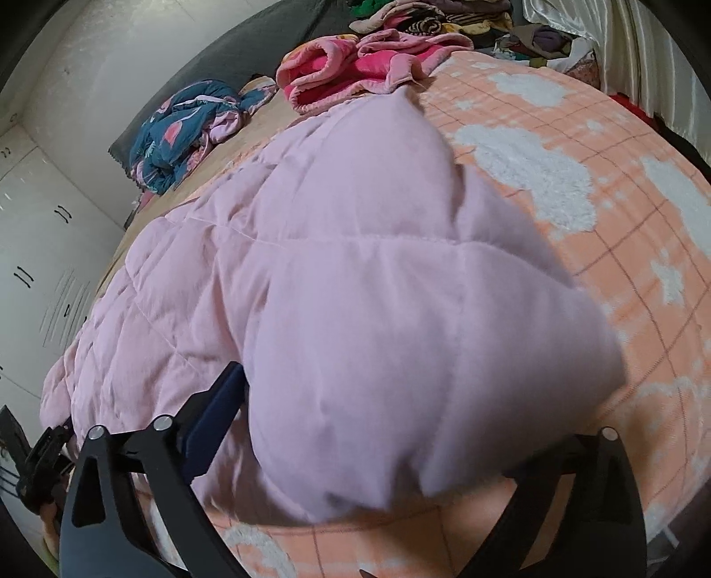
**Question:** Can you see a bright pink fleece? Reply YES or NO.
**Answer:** YES.

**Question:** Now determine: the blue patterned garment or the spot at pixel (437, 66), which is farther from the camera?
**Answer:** Probably the blue patterned garment.

